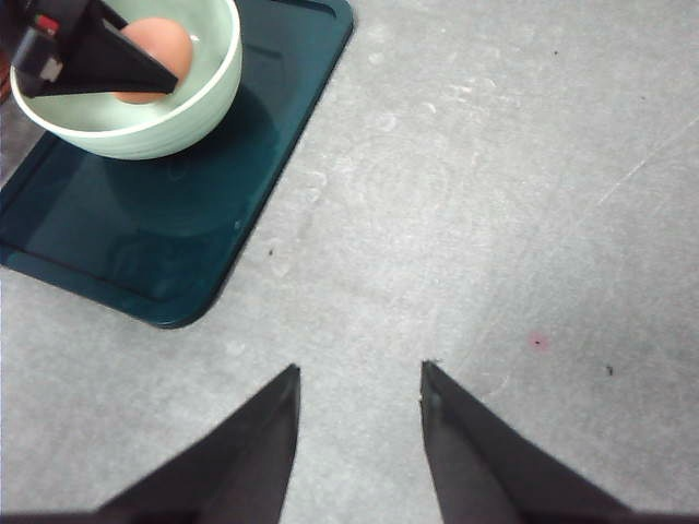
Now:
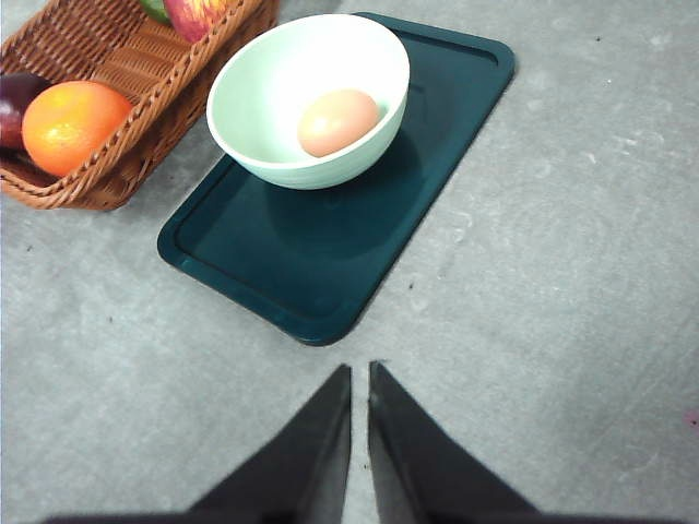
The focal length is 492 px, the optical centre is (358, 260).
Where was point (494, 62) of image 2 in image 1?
[332, 16]
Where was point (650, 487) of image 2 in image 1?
[505, 407]
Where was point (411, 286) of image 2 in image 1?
[271, 252]
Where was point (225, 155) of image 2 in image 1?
[46, 132]
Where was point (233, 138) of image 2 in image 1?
[50, 110]
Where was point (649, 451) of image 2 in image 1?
[501, 374]
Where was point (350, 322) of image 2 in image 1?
[209, 298]
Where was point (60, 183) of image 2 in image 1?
out of view
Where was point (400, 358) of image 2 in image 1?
[266, 327]
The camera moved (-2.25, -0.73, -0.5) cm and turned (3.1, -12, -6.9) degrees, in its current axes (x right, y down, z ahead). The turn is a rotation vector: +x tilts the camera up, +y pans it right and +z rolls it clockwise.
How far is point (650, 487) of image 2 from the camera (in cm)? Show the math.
Match in image 1: (505, 407)
Lens distortion: small
Corrected for the turn = (505, 407) rotated by (-3.1, 12, 6.9) degrees = (607, 476)
Disparity in x = 607 − 650 = -43 px
Pixels from centre = 607 − 358 = 249 px
Depth = (focal length × move right − pixels from centre × move ahead) ÷ disparity = (492 × (-2.25) − 249 × (-0.5)) ÷ (-43) = (-1107 − (-124.5)) ÷ (-43) = -982.5 ÷ (-43) = 22.8 cm
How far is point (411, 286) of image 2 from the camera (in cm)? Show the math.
Match in image 1: (271, 252)
Lens distortion: small
Corrected for the turn = (271, 252) rotated by (-3.1, 12, 6.9) degrees = (375, 274)
Disparity in x = 375 − 411 = -36 px
Pixels from centre = 375 − 358 = 17 px
Depth = (focal length × move right − pixels from centre × move ahead) ÷ disparity = (492 × (-2.25) − 17 × (-0.5)) ÷ (-36) = (-1107 − (-8.5)) ÷ (-36) = -1098.5 ÷ (-36) = 30.5 cm
